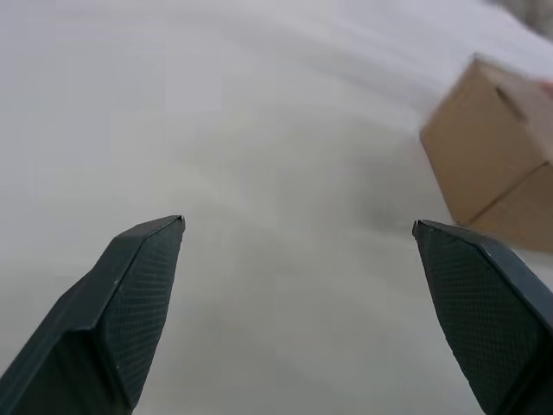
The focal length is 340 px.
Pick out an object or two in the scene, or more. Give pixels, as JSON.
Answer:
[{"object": "box", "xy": [492, 164]}]

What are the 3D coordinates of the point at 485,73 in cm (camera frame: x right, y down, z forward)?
(11.0, -7.2, 17.8)

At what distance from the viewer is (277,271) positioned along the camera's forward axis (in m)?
0.124

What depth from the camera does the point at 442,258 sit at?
0.283ft

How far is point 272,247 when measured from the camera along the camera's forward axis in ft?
0.429

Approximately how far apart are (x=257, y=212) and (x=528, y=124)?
0.127m

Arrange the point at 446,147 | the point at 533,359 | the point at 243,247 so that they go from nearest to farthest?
the point at 533,359
the point at 243,247
the point at 446,147

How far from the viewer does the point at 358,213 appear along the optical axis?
0.154 m

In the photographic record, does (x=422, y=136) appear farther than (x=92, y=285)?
Yes

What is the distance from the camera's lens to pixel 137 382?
6.9 centimetres

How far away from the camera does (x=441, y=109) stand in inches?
8.11

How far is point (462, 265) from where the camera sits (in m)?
0.076

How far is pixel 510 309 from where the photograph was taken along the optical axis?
61 millimetres

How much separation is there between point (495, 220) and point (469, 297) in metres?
0.116

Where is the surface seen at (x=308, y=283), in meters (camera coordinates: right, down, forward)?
(0.011, 0.027, 0.123)

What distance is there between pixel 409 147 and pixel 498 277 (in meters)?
0.153

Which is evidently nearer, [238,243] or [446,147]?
[238,243]

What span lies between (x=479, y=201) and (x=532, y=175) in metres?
0.029
